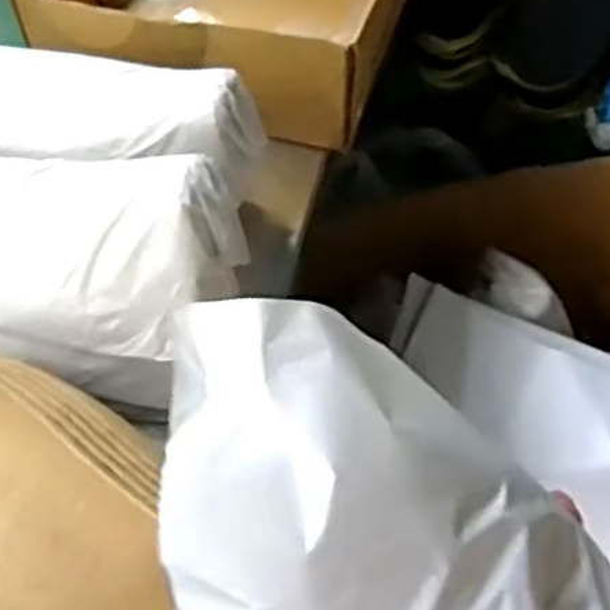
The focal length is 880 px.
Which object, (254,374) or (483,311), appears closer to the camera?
(254,374)

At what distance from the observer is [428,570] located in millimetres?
220

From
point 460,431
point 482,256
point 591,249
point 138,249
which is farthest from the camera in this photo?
point 591,249

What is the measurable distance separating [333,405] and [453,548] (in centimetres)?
4.7

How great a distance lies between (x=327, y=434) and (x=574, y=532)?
9.0 centimetres

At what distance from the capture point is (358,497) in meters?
0.214

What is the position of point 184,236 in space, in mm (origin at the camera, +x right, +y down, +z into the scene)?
(-60, -34, 434)

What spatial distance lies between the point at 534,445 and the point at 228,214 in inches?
17.09

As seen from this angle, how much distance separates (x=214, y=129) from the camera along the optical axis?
1.651ft

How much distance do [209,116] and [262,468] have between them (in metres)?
0.328

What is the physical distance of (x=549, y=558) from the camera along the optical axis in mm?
245

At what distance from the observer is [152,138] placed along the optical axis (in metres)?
0.514

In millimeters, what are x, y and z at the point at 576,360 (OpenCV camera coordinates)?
(241, 48, 813)

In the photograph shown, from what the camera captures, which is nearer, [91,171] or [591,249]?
[91,171]

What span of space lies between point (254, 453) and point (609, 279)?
0.919m

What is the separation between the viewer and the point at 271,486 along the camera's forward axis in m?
0.210

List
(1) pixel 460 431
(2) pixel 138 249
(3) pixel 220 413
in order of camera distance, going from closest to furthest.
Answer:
(3) pixel 220 413 → (1) pixel 460 431 → (2) pixel 138 249

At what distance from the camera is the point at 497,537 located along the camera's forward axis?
0.234m

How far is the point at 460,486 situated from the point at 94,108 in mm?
382

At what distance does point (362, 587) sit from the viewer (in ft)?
0.700

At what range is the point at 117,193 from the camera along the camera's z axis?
1.464 feet

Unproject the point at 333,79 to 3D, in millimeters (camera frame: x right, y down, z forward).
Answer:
(19, -151, 581)

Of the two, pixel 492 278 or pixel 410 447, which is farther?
pixel 492 278
